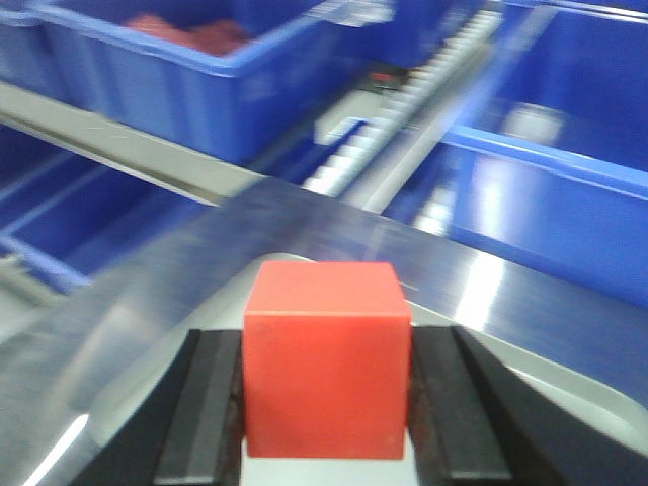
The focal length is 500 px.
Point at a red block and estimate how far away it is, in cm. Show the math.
Position in the image: (327, 333)
Edges: (243, 359), (409, 361)
Apparent span = sqrt((409 - 243)^2 + (361 - 359)^2) = 166 px
True span: about 3.4 cm
Distance = focal length * true span / apparent span = 500 * 3.4 / 166 = 10.2 cm
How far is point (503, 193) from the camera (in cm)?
48.2
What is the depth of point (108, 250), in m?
1.253
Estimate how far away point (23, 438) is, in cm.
34.6
